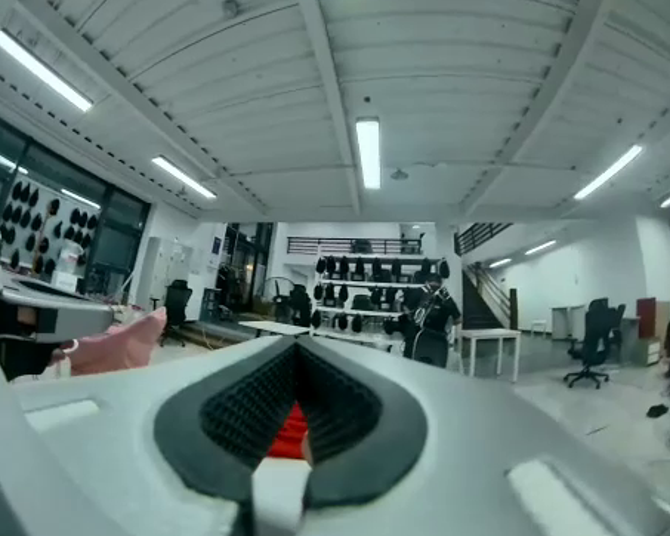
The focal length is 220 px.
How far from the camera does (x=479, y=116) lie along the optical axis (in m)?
1.77

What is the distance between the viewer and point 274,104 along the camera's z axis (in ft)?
5.71

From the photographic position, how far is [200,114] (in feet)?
5.82

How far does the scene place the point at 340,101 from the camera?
1542 mm

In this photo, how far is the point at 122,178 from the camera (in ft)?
8.62

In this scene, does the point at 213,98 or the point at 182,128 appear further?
the point at 182,128

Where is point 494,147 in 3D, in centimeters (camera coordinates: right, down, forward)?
(197.2, -132.8, 221.2)

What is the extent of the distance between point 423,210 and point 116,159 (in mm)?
5628

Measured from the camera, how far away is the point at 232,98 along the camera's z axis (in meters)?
1.61

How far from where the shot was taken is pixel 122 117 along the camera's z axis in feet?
5.08

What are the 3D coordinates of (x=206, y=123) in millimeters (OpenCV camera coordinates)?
(-1430, -1616, 1921)

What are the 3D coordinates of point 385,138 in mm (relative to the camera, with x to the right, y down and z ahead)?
(613, -1426, 2264)

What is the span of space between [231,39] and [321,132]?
1332mm

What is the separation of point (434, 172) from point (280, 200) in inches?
109.61

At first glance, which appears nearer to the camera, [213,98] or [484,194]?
[213,98]

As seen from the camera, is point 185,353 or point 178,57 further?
point 185,353

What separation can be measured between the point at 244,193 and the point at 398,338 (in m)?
3.47

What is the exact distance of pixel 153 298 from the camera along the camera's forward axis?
320.6 cm

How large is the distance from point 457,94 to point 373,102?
0.78 m

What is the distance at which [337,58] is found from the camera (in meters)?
1.28

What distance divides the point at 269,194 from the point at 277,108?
2.17 m

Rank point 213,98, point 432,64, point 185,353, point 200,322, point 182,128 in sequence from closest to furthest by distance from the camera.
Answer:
point 432,64 → point 213,98 → point 182,128 → point 185,353 → point 200,322

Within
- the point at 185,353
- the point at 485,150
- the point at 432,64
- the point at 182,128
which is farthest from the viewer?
the point at 185,353
